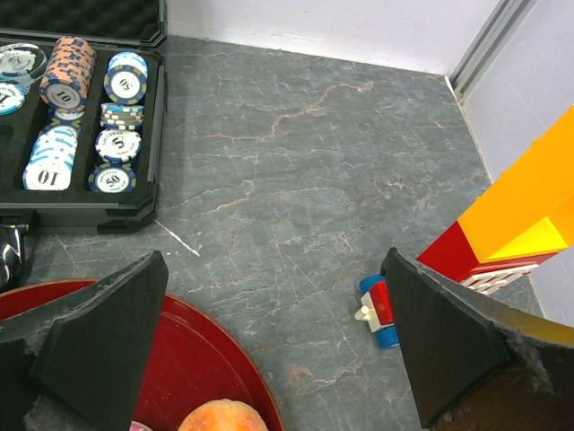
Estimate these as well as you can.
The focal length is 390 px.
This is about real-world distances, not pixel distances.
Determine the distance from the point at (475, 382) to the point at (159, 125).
roughly 35.9 centimetres

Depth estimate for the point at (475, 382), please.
Roughly 8.3 centimetres.

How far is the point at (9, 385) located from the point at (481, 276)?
It's about 25.3 centimetres.

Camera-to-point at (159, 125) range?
It's roughly 37.6 centimetres from the lens.

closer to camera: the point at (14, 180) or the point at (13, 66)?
The point at (14, 180) sits closer.

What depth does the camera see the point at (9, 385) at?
Maybe 6.2 centimetres.

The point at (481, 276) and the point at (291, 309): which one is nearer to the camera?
The nearer one is the point at (481, 276).

